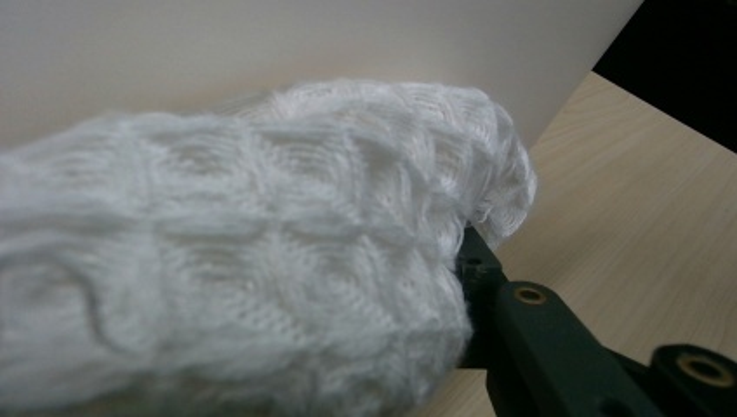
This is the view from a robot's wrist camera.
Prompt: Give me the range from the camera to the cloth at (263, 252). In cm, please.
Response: 5.6 cm

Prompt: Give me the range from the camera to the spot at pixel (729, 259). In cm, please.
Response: 26.7 cm

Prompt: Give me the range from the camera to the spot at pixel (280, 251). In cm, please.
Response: 5.7 cm

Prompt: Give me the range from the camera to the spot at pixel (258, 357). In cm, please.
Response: 5.3 cm

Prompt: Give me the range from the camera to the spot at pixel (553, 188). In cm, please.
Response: 28.1 cm

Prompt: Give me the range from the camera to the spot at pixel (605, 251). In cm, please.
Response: 24.7 cm

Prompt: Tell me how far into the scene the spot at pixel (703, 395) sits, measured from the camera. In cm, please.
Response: 5.3 cm

